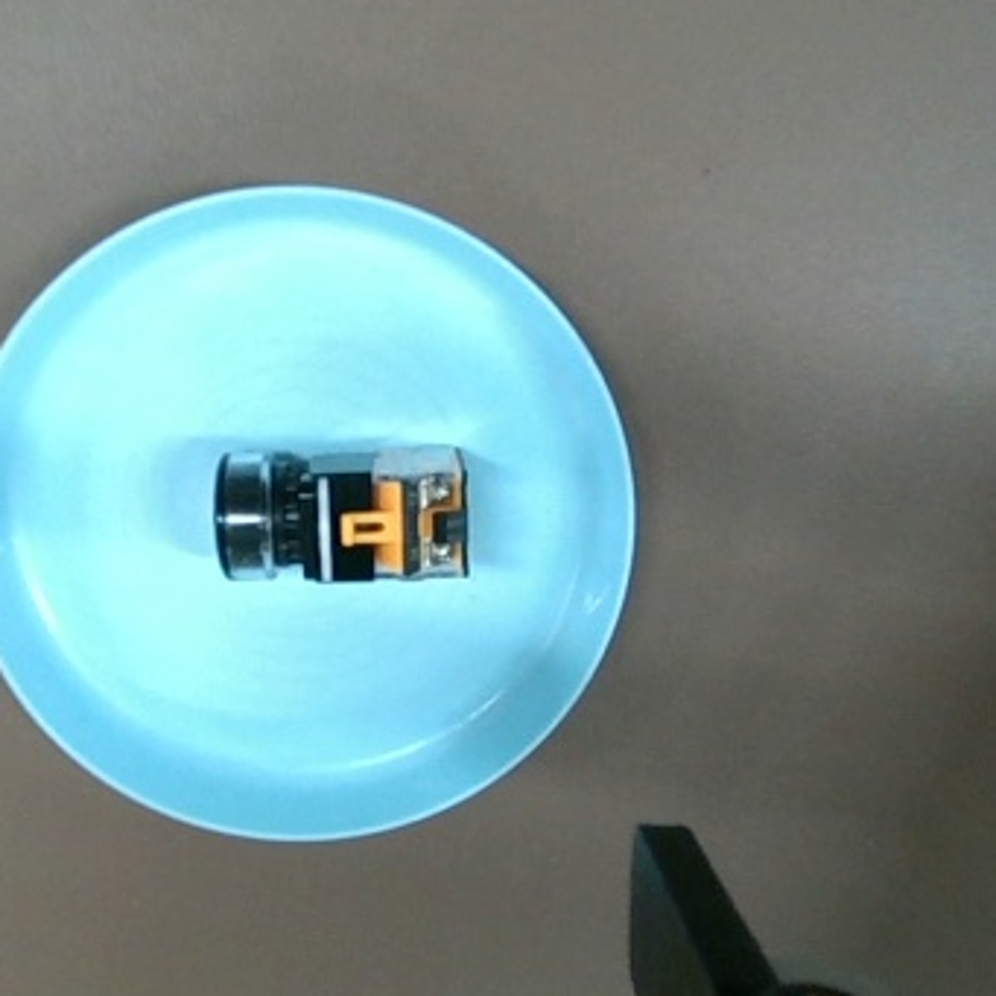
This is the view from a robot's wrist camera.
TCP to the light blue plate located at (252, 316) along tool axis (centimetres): 16
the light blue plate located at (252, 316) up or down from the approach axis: up
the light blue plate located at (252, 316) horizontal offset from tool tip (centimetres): 2 to the left
